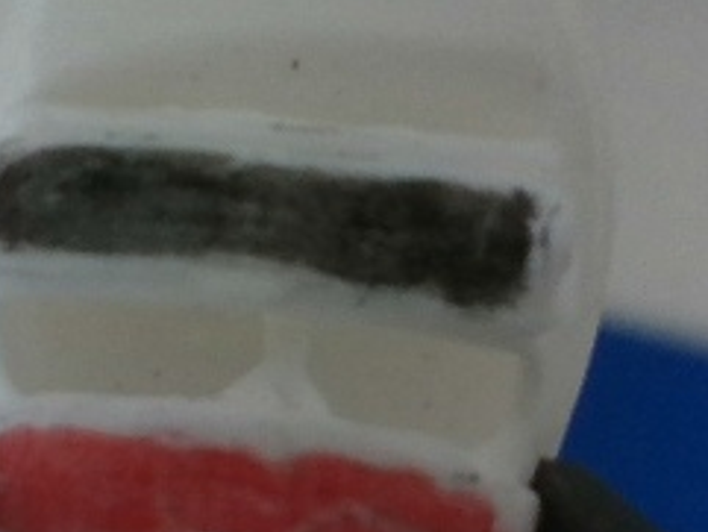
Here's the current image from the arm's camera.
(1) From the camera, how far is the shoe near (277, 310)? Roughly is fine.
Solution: 0.10 metres.
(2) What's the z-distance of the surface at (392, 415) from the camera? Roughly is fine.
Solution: 0.10 metres.
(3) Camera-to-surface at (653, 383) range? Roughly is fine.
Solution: 0.19 metres.
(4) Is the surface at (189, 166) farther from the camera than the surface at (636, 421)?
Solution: No.
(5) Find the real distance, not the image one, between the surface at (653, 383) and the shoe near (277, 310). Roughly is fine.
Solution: 0.11 metres.
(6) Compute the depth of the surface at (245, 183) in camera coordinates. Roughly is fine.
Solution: 0.09 metres.
